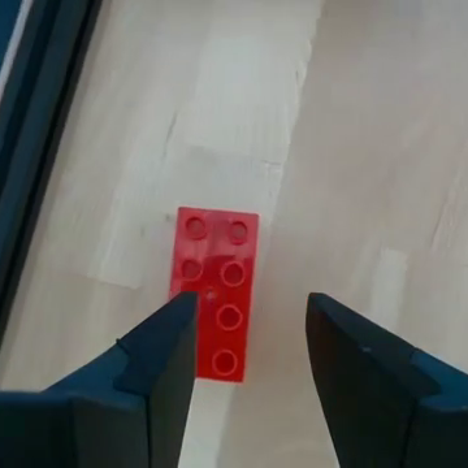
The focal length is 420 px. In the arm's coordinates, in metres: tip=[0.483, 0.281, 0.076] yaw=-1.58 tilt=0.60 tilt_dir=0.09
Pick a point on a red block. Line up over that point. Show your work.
Red block: at (217, 293)
Going straight down, the gripper lands at: (252, 321)
Error right in the picture ≈ -0.012 m
Error up in the picture ≈ 0.010 m
Picture right, in the arm's axes = (cos(yaw), sin(yaw)) = (cos(-1.58), sin(-1.58)) = (-0.009, -1.000)
Picture up, in the arm's axes = (-sin(yaw), cos(yaw)) = (1.000, -0.009)
Move = error right × picture right + error up × picture up = -0.012 × (-0.009, -1.000) + 0.010 × (1.000, -0.009) = (0.010, 0.012) m
Goal = tip + move = (0.483, 0.281) + (0.010, 0.012) = (0.493, 0.293) m
Distance to move = √(0.010² + 0.012²) = 0.016 m
Lined up before the move (within 0.02 m)? 0.016 < 0.02, so yes
